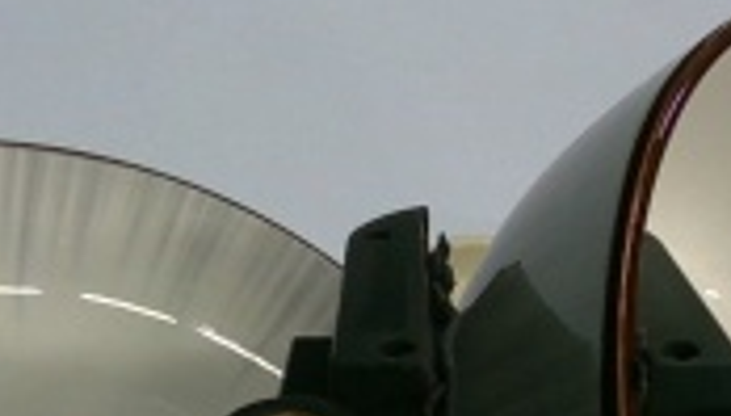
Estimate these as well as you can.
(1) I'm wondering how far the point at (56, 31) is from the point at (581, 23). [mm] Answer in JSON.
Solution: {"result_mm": 230}
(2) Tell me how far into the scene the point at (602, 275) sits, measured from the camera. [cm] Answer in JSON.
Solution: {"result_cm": 8.3}
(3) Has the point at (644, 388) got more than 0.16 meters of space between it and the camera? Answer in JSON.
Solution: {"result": false}
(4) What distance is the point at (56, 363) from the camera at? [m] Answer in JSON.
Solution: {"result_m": 0.179}
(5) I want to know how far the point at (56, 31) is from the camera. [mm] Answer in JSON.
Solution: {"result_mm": 241}
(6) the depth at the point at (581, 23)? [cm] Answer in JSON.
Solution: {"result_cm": 39.1}
